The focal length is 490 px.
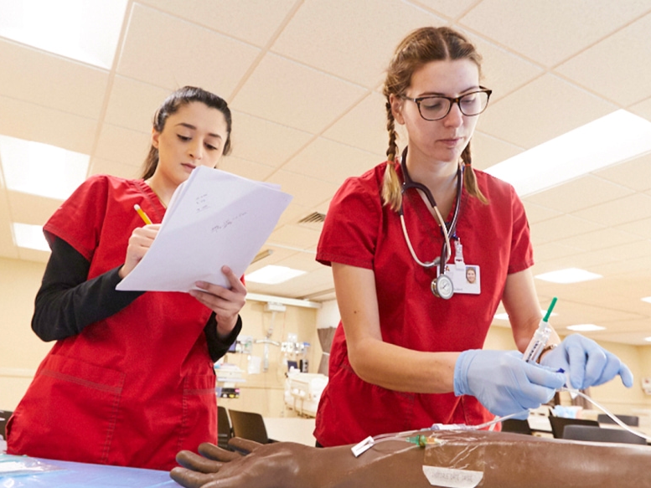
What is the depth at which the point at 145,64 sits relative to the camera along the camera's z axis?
2728 mm

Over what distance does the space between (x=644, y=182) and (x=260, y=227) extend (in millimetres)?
3730

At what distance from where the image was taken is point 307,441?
2.87 meters

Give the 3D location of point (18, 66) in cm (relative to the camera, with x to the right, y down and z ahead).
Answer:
(-178, -103, 282)

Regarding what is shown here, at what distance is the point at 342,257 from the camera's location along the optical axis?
1.03 metres

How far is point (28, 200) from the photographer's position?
4.90 metres

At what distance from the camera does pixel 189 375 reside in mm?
1045

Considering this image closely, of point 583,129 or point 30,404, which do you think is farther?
point 583,129

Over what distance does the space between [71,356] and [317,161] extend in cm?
293

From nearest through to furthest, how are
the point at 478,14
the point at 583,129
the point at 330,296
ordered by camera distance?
the point at 478,14
the point at 583,129
the point at 330,296

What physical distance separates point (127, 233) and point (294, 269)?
613 centimetres

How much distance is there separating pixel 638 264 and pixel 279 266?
452 cm

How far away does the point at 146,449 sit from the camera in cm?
96

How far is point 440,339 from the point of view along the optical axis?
1016 mm

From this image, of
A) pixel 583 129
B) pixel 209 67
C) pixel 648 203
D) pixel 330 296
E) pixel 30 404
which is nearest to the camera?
pixel 30 404

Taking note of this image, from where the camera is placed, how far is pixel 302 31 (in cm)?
241

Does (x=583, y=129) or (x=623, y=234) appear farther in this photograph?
(x=623, y=234)

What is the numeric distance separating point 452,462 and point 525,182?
362 cm

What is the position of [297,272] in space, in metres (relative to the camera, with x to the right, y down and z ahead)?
(-0.43, 0.43, 7.30)

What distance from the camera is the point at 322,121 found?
3.18 m

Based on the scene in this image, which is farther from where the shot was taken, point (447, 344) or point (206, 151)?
point (206, 151)

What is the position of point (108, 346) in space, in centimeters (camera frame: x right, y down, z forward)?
(-44, 21, 98)

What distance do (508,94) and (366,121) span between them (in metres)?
0.87
